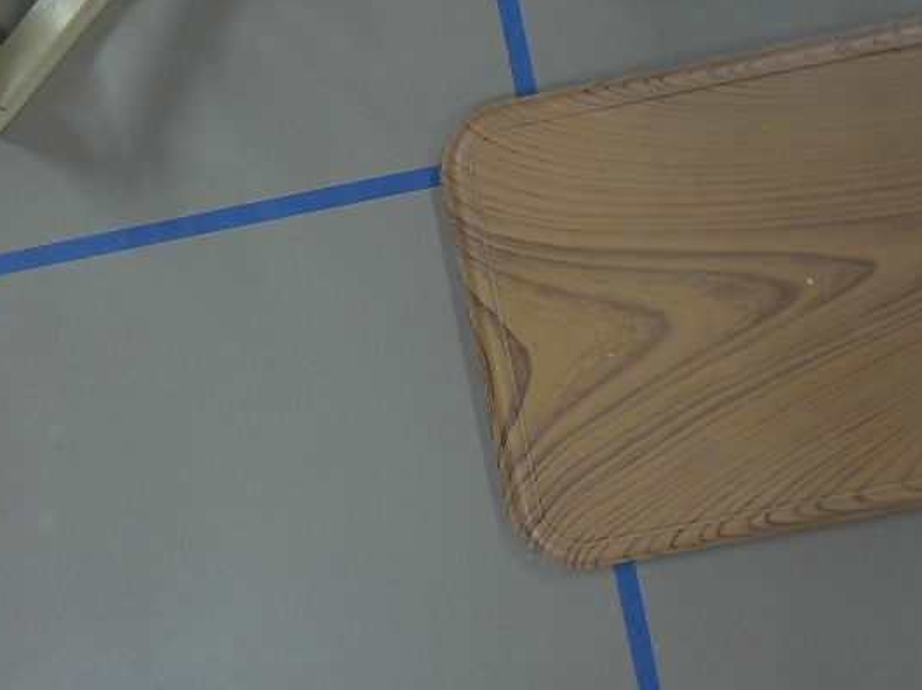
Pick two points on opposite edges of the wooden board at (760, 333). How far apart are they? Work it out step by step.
True size ≈ 20.8 cm
Opposite edges: (707, 64), (799, 526)
Size in the image = √((799 - 707)² + (526 - 64)²) = 471 px
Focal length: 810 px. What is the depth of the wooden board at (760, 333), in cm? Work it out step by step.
Distance from the camera = focal length · true size / size in the image = 810 · 20.8 / 471 = 35.8 cm
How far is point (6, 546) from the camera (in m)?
0.38
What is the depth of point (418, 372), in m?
0.37
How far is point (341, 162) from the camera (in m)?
0.38
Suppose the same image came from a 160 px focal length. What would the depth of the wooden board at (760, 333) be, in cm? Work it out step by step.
Distance from the camera = focal length · true size / size in the image = 160 · 20.8 / 471 = 7.1 cm
